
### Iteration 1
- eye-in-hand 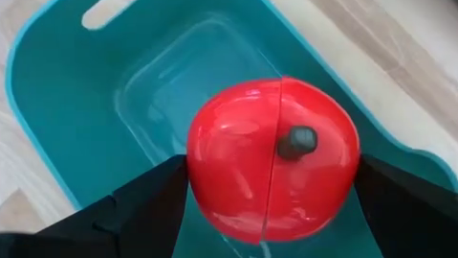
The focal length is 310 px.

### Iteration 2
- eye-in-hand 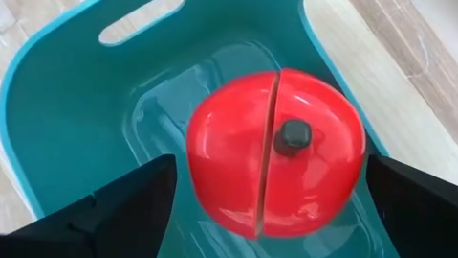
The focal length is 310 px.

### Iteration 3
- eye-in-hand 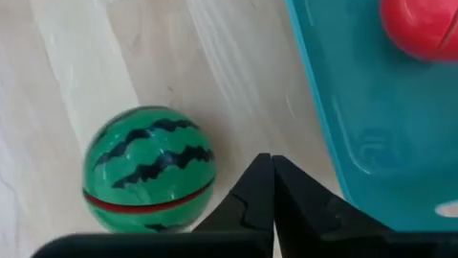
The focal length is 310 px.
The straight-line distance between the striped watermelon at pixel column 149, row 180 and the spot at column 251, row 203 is 6.6 centimetres.
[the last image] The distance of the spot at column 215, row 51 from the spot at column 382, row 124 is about 10.0 centimetres.
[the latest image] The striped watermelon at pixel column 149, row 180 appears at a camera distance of 12.5 centimetres.
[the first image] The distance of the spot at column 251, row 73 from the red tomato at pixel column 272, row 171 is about 8.3 centimetres.
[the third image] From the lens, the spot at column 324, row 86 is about 16.3 centimetres away.
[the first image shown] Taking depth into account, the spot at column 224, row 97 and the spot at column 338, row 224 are 9.2 centimetres apart.
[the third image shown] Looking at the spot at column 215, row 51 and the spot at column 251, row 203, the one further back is the spot at column 215, row 51.
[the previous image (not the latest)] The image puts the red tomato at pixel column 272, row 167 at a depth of 8.8 centimetres.
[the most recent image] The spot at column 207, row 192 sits 14.2 centimetres from the camera.
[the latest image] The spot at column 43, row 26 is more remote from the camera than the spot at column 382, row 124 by 4.0 centimetres.
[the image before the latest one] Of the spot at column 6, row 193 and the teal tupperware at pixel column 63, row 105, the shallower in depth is the teal tupperware at pixel column 63, row 105.
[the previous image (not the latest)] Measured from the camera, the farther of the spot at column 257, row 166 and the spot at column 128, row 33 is the spot at column 128, row 33.
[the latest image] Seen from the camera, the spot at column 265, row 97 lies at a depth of 17.1 centimetres.
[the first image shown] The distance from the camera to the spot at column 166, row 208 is 8.6 centimetres.
